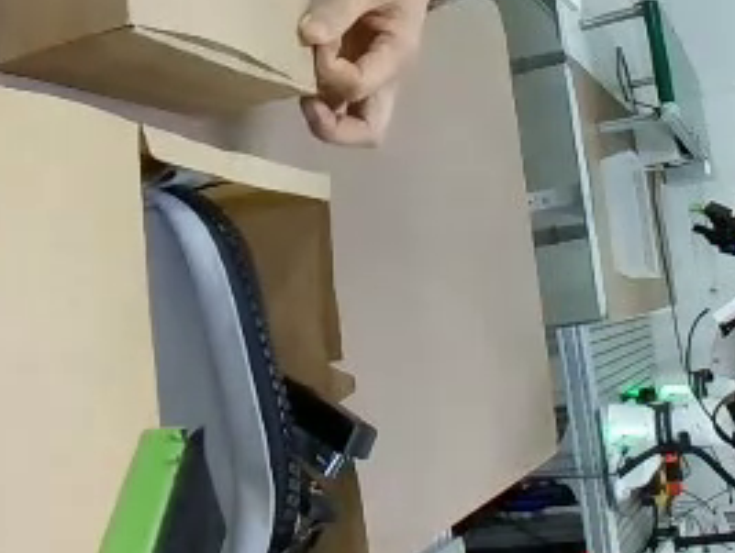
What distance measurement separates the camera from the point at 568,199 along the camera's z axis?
208.3 centimetres

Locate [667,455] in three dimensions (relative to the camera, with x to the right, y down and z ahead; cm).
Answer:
(71.9, 44.4, 232.7)

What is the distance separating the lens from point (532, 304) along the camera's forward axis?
4.039 ft

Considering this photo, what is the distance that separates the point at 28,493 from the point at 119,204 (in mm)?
125

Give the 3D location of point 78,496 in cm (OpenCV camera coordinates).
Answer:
(-10.9, 8.3, 36.0)

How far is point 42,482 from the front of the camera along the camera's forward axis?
0.344m

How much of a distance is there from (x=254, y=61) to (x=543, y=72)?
1.703 meters

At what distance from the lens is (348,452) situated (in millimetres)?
506

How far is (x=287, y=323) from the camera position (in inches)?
23.44

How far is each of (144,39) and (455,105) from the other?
2.170 ft

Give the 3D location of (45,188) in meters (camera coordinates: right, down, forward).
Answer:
(-0.122, -0.032, 0.364)

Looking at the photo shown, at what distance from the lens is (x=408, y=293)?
2.911 feet

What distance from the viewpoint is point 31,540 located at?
0.334 m

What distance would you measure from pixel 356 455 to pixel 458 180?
577mm

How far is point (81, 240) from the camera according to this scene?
0.380m

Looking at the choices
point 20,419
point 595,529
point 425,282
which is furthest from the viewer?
point 595,529

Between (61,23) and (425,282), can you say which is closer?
(61,23)

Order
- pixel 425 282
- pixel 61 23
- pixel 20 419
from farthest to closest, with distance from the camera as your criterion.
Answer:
pixel 425 282 → pixel 61 23 → pixel 20 419

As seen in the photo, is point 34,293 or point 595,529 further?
point 595,529

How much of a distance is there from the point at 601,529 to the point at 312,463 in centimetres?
175.2

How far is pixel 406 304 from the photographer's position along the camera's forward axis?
87.5 cm

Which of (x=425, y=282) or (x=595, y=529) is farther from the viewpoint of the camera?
(x=595, y=529)

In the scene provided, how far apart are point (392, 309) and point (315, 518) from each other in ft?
1.171
